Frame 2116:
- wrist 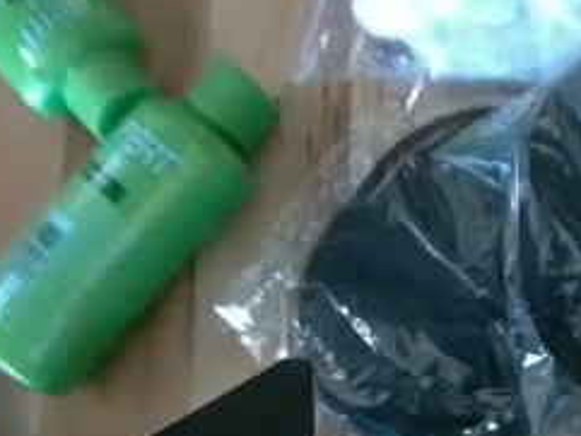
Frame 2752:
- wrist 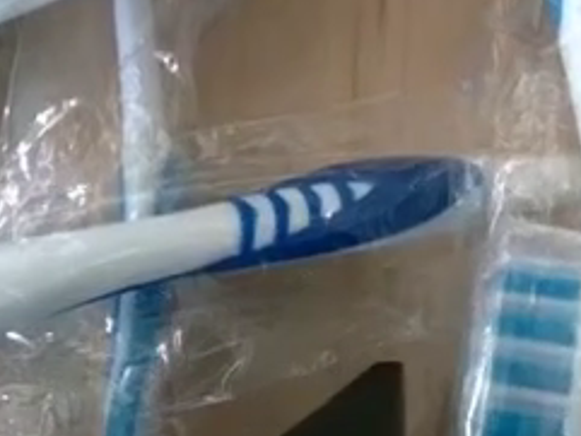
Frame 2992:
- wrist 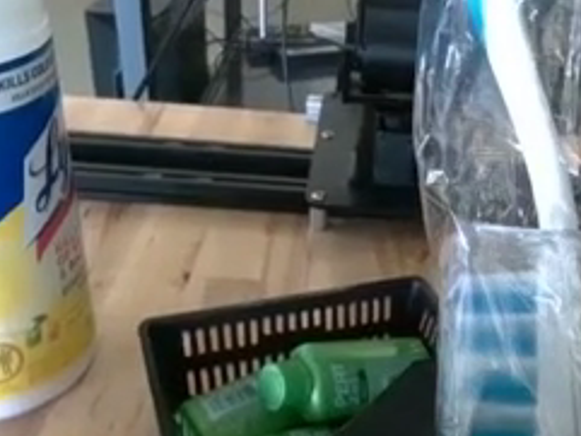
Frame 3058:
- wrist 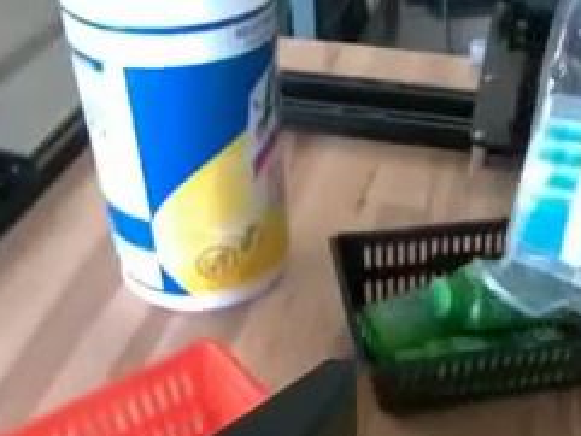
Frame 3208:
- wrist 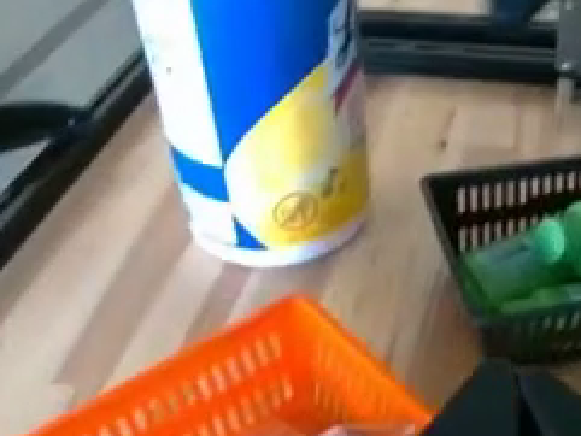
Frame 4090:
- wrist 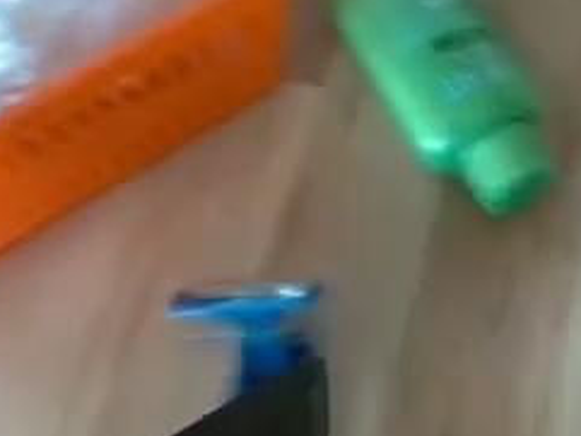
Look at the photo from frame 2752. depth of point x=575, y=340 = 8.9 cm.
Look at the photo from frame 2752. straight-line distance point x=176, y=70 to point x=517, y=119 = 4.9 cm.
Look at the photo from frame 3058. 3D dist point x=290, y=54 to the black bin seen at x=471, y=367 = 46.8 cm.
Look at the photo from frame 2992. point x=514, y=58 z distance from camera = 9.3 cm.
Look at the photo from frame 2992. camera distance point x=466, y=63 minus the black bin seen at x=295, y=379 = -28.1 cm.
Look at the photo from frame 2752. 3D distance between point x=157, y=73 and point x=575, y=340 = 6.8 cm.
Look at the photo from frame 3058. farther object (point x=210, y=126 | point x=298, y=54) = Point x=298, y=54.
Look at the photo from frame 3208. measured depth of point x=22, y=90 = 252.8 cm.
